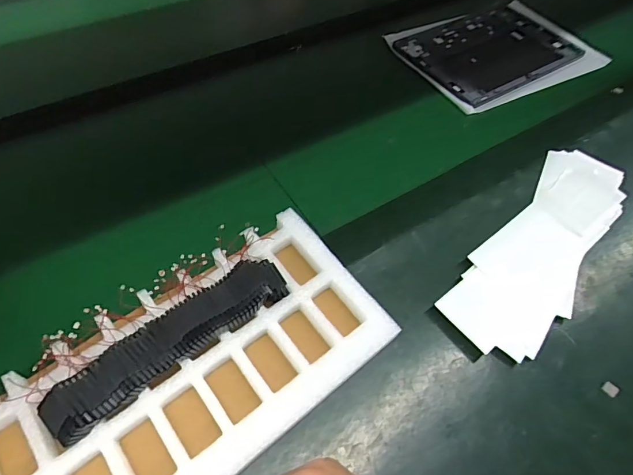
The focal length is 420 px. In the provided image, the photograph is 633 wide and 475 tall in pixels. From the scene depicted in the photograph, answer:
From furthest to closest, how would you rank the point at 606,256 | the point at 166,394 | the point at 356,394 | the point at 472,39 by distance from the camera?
the point at 472,39 → the point at 606,256 → the point at 356,394 → the point at 166,394

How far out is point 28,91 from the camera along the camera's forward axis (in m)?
0.646

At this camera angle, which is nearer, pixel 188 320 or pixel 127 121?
pixel 188 320

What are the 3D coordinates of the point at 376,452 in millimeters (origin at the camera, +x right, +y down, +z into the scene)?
(44, 160, 318)

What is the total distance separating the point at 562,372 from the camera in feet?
1.192

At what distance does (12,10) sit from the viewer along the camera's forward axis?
2.099 feet

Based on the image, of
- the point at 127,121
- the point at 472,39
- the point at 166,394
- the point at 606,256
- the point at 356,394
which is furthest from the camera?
the point at 472,39

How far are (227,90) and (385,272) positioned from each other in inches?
13.79

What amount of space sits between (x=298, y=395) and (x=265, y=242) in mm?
133

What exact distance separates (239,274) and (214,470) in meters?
0.138

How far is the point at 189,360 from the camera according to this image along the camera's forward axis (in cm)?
31.4

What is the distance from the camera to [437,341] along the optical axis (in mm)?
368

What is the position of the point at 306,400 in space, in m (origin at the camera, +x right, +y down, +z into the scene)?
(-0.008, 0.119, 0.307)

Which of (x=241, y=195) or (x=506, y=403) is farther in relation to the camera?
(x=241, y=195)

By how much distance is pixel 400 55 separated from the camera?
0.601m

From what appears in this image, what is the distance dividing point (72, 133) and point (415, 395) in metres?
0.487

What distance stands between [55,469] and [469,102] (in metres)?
0.572

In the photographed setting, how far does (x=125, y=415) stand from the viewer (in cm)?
28.8

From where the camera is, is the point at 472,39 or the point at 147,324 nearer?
the point at 147,324

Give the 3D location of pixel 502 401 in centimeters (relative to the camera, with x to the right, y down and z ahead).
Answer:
(15.0, 13.3, 35.0)

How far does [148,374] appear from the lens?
0.289 m

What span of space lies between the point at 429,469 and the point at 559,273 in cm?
22.7

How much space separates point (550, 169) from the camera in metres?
0.486
